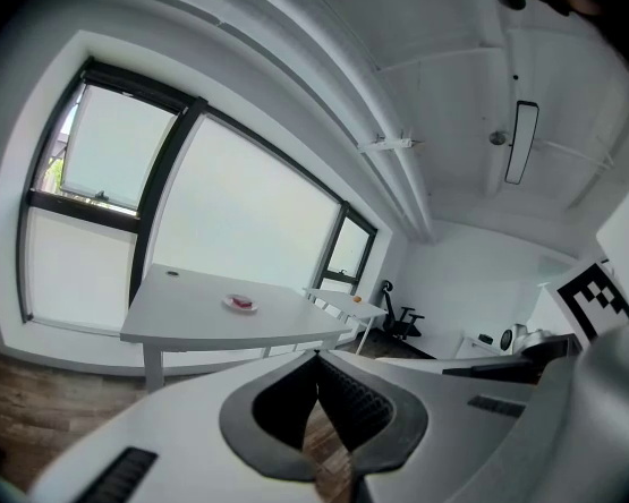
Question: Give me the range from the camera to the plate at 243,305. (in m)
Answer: 0.62

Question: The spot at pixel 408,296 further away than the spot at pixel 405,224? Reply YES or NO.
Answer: YES.

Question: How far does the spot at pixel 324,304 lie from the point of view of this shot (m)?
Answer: 2.04

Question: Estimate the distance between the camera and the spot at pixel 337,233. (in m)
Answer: 1.90

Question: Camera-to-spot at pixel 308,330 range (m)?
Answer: 0.64

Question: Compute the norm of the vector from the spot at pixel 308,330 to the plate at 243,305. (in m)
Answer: 0.28

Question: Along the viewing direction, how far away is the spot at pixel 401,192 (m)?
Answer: 1.60

